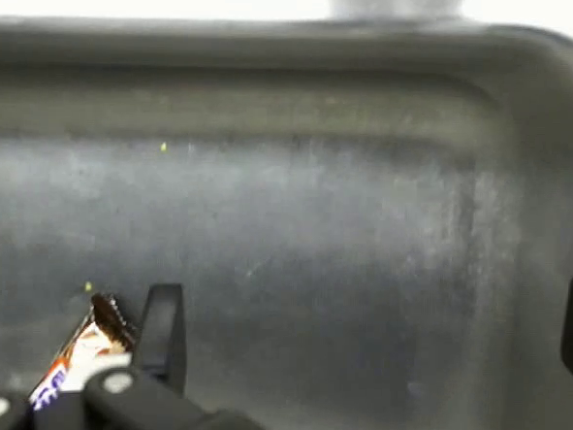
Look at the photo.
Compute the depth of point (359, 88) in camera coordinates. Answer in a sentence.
Its depth is about 335 mm.
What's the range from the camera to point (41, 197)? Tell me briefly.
Looks like 351 mm.
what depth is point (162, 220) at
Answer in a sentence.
The depth is 355 mm.
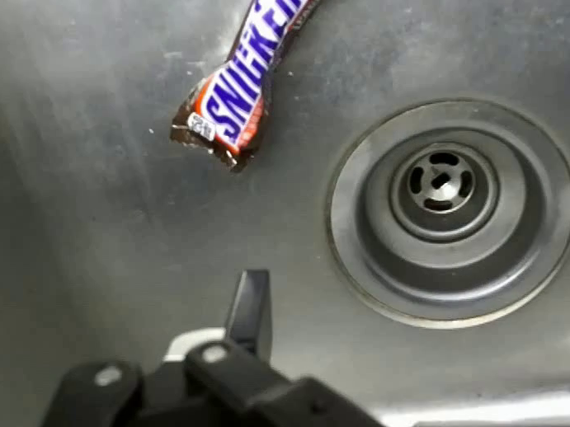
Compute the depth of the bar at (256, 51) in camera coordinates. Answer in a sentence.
Its depth is about 227 mm.
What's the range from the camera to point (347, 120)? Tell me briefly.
Looks like 267 mm.
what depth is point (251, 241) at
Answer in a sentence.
The depth is 298 mm.
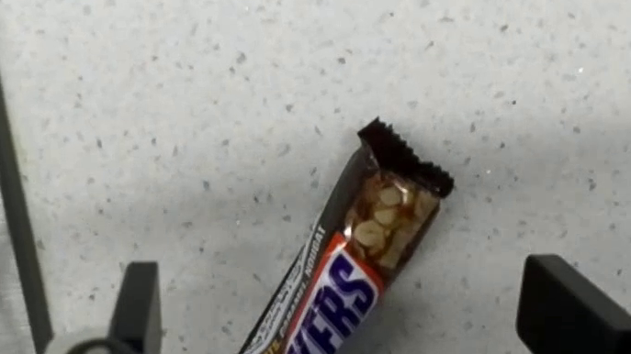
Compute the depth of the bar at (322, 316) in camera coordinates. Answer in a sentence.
Its depth is about 202 mm.
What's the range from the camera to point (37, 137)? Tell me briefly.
Looks like 199 mm.
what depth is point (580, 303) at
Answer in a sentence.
The depth is 141 mm.
